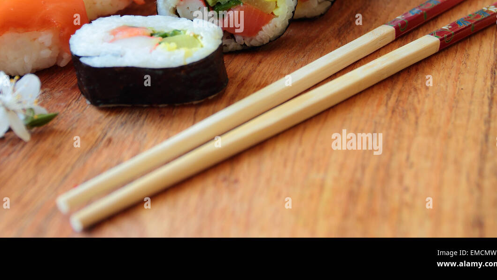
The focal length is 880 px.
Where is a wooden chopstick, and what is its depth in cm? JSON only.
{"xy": [270, 96], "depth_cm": 30.3}
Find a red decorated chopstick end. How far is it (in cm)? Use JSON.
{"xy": [437, 4], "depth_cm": 36.6}
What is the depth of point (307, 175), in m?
0.28
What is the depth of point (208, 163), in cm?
27.9
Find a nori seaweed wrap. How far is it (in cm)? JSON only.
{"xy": [148, 61], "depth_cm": 30.3}
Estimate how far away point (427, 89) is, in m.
0.32
